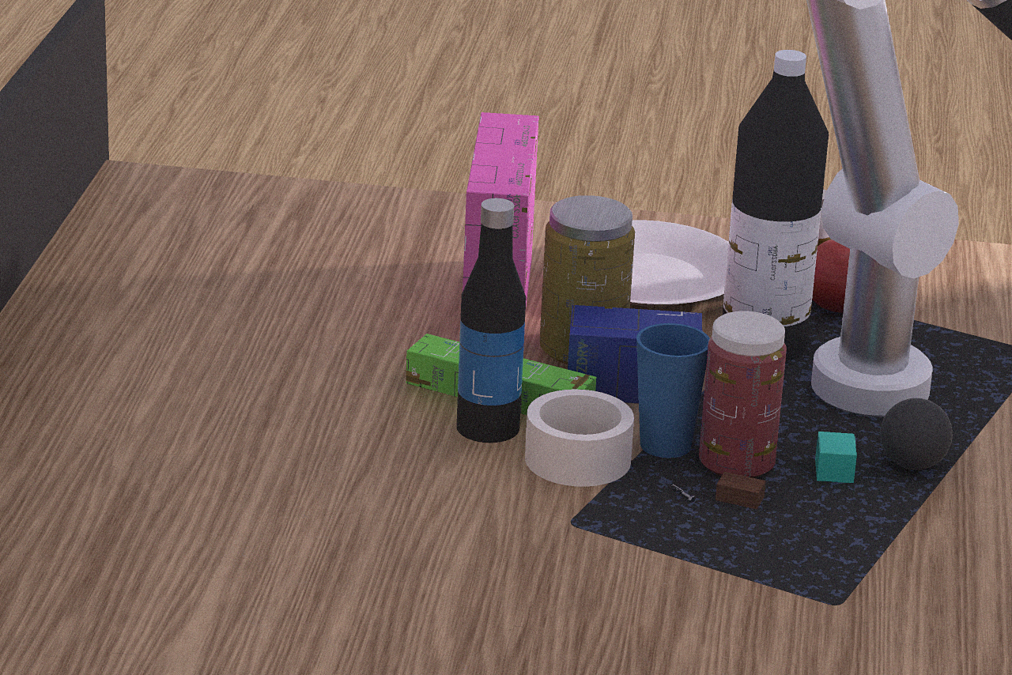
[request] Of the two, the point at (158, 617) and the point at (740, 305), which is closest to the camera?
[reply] The point at (158, 617).
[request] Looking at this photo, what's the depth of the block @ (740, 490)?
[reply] 245 cm.
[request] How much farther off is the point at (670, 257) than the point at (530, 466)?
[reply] 42 cm.
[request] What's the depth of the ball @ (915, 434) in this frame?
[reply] 249 cm.
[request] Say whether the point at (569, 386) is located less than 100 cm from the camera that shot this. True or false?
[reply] False.
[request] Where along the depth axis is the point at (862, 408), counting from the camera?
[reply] 261 cm.
